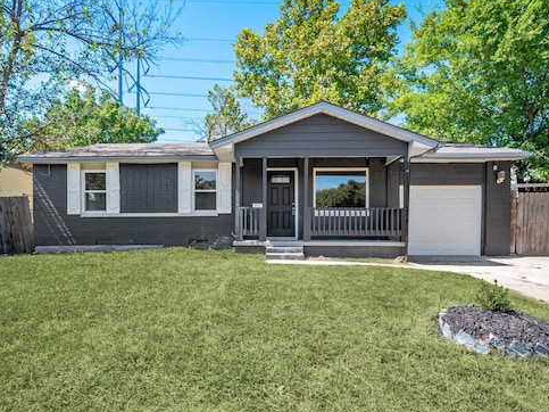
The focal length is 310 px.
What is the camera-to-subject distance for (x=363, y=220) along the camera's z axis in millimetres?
8565

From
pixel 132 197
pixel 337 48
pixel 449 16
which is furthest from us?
pixel 337 48

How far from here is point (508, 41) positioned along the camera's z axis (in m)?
9.60

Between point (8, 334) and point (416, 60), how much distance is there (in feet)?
52.2

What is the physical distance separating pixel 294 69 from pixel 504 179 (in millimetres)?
11982

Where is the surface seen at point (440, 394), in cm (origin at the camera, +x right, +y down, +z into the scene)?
(133, 151, 253)

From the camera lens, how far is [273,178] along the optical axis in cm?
948

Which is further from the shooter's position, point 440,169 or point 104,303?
point 440,169

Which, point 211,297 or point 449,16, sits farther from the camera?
point 449,16

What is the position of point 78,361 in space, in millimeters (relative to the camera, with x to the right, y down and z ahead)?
(-1793, 1415, 2871)

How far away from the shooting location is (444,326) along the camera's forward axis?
3540mm

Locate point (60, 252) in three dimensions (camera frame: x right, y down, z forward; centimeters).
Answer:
(-609, 129, 880)

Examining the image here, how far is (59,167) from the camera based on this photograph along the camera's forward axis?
9130mm

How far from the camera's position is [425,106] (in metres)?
12.5

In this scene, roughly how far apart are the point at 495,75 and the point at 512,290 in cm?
831

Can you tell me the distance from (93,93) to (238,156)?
23.2 feet

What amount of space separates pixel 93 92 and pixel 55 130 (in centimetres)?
187

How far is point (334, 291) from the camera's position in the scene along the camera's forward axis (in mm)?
4819

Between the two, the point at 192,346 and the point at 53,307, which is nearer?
the point at 192,346

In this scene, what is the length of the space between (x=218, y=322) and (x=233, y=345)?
0.56 m

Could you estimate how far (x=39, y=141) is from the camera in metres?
10.7

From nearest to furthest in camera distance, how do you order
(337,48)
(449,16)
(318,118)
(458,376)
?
(458,376), (318,118), (449,16), (337,48)

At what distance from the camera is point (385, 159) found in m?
9.06
